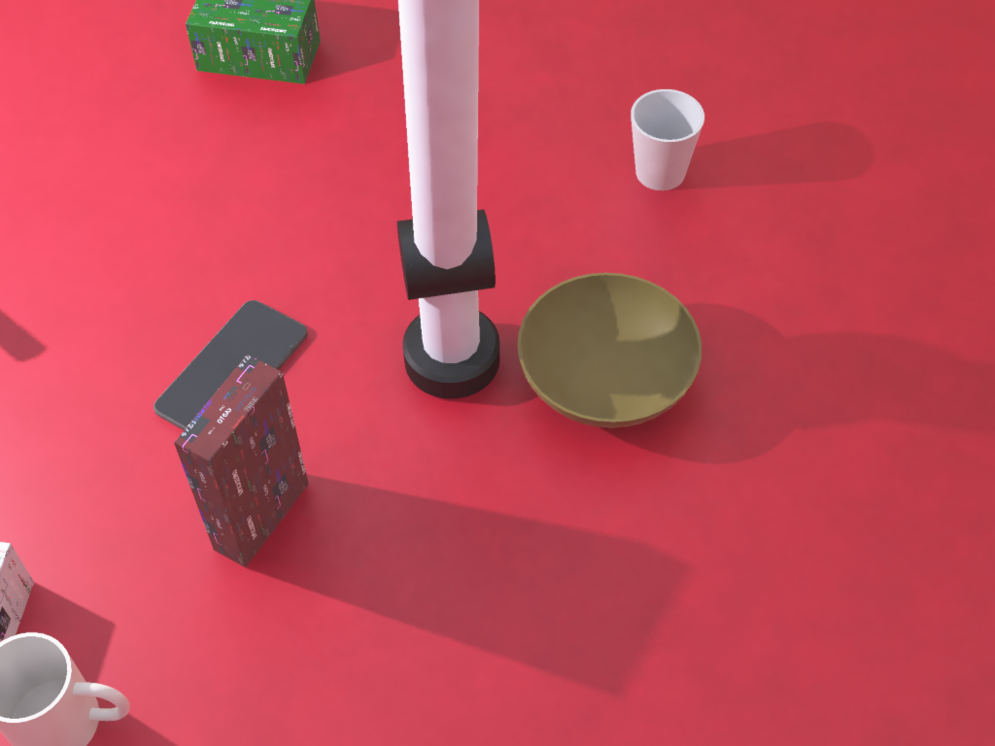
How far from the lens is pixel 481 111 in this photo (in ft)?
5.156

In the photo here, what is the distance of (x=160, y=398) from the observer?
4.420 ft

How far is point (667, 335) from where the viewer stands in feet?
4.497

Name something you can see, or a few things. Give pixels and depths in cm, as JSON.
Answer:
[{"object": "mug", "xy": [40, 685], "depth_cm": 118.9}, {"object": "bowl", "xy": [609, 349], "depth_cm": 138.0}]

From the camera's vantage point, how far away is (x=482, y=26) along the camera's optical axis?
5.411 feet

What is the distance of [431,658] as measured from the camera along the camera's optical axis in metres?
1.204

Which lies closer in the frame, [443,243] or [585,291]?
[443,243]

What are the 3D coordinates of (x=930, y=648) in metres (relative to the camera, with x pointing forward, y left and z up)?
(1.204, -0.366, -0.233)

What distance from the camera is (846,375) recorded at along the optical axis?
4.478ft

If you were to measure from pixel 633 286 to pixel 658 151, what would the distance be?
158 millimetres

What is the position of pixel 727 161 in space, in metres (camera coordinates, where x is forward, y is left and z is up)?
(1.525, -0.246, 0.226)

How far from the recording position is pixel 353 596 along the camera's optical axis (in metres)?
1.237

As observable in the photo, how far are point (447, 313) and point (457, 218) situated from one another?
0.146 meters

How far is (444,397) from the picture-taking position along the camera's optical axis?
134.8 centimetres

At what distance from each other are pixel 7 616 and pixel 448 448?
41.0 cm

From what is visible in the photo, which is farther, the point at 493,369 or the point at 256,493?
the point at 493,369

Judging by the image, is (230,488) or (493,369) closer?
(230,488)

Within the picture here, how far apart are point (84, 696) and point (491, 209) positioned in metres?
0.644
